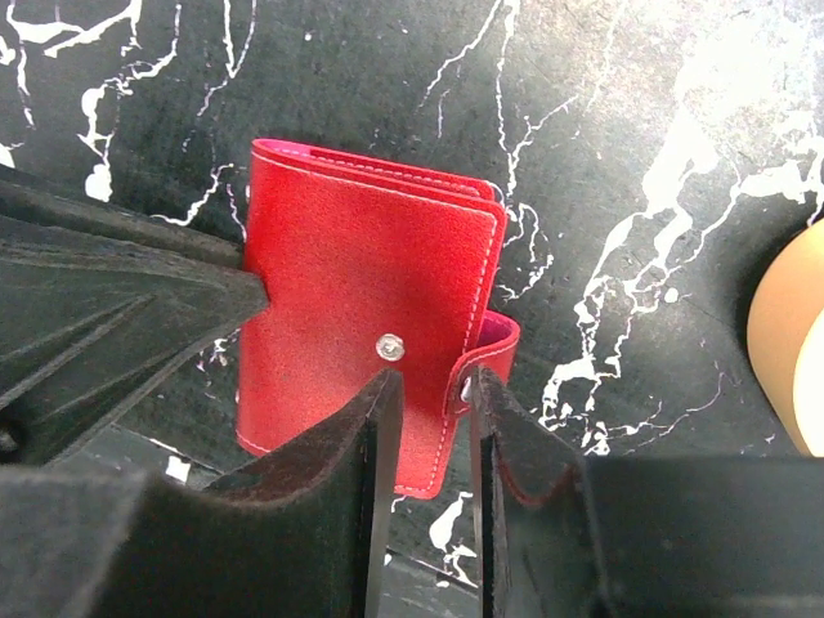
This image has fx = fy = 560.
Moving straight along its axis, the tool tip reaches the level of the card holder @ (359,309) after 1 inch.
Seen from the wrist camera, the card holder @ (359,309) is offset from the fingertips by 1 inch to the left.
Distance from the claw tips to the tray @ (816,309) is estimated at 4 inches.
